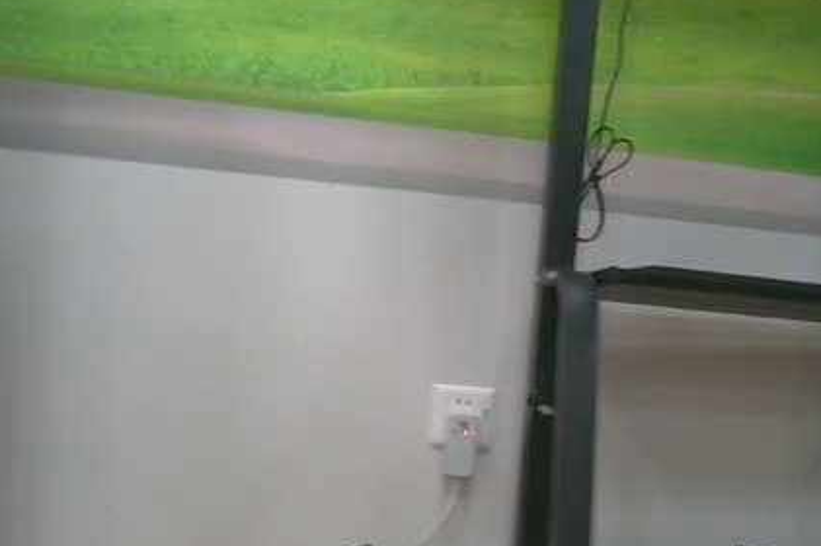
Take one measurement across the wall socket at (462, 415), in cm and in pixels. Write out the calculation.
Actual size ≈ 8.1 cm
Edges: (430, 414), (490, 417)
Size in the image = sqrt((490 - 430)^2 + (417 - 414)^2) = 60 px
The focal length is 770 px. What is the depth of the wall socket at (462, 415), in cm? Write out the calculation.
Distance from the camera = focal length * actual size / size in the image = 770 * 8.1 / 60 = 104.0 cm
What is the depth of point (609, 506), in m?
1.08
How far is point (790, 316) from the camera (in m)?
0.99
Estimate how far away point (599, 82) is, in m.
1.04
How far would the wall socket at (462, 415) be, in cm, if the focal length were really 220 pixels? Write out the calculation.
Distance from the camera = focal length * actual size / size in the image = 220 * 8.1 / 60 = 29.7 cm
